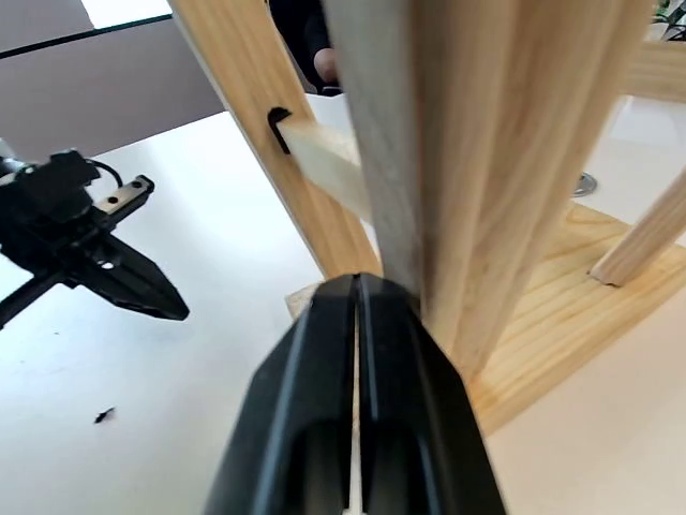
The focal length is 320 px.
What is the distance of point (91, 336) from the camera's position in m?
0.266

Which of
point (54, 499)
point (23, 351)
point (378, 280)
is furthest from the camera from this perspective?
point (23, 351)

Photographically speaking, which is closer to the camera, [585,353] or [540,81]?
[540,81]

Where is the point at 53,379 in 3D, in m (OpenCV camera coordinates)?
(-0.217, 0.078, 0.238)

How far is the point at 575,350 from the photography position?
19.1cm

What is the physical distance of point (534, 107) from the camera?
67mm

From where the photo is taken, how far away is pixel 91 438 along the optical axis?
0.198 meters

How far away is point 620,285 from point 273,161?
23.8 centimetres

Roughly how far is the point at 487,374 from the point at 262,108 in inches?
7.04

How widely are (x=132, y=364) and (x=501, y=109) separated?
27.4cm

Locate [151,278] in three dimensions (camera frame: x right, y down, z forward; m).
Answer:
(-0.134, 0.004, 0.222)

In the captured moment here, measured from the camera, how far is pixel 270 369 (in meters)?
0.066

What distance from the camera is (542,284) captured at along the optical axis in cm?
23.1

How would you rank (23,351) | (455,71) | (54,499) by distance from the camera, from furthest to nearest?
(23,351) > (54,499) > (455,71)

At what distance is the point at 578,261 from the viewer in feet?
0.800

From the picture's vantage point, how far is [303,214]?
0.164 metres

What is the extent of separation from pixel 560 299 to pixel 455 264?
0.600 feet

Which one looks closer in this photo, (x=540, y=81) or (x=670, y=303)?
(x=540, y=81)

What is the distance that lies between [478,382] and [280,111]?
172mm

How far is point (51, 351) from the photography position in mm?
260

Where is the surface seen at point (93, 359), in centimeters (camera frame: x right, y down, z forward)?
(-19.3, 6.6, 24.7)

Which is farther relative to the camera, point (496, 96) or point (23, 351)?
point (23, 351)
